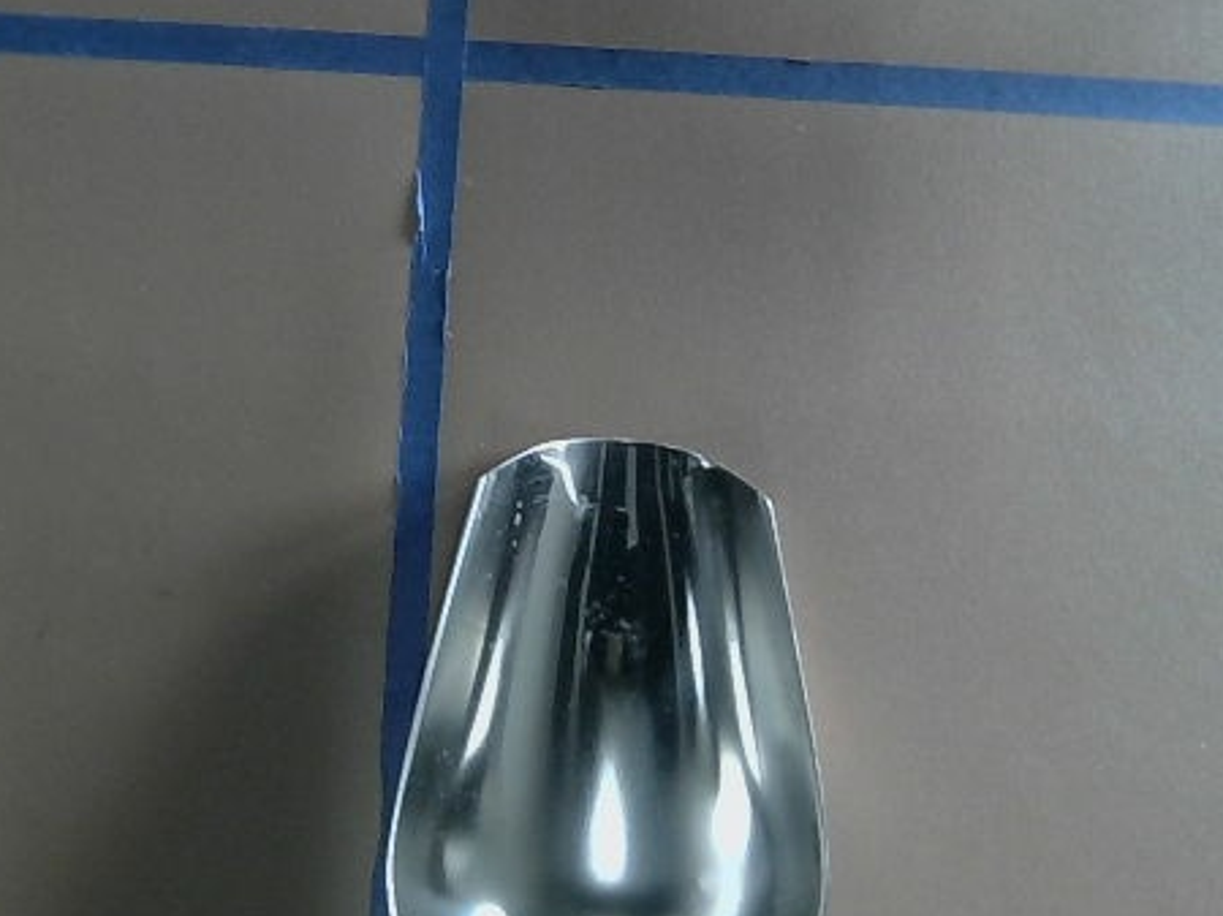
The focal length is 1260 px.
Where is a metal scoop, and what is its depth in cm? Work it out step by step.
Location: (610, 808)
Endpoints: (395, 799), (819, 799)
Size in the image = 819 - 395 = 424 px
True size ≈ 10.2 cm
Depth = focal length * true size / size in the image = 1260 * 10.2 / 424 = 30.3 cm
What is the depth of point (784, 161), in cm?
31.4
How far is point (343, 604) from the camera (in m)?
0.32
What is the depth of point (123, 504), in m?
0.32
